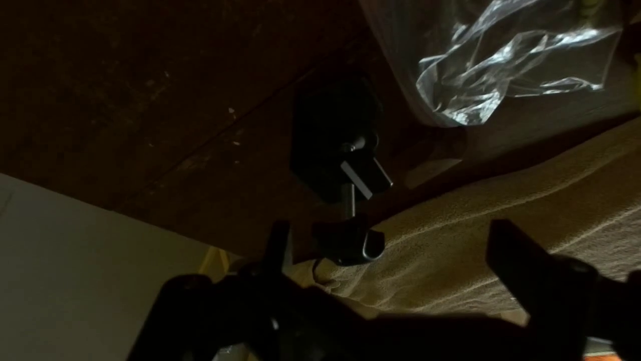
lens-to-point (624, 174) distance	32.2 cm
point (57, 264) distance from viewpoint	123.3 cm
point (66, 336) depth	120.1 cm
point (454, 57) z-depth	20.3 cm
lens-to-point (413, 16) distance	18.4 cm
point (76, 126) z-depth	29.1 cm
